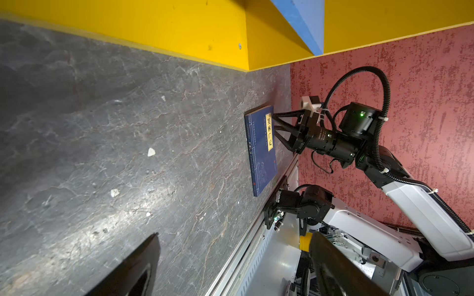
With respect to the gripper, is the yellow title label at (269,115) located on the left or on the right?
right

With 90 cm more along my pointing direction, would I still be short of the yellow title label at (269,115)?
no

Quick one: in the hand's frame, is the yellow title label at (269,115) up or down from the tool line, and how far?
down 4.1 cm

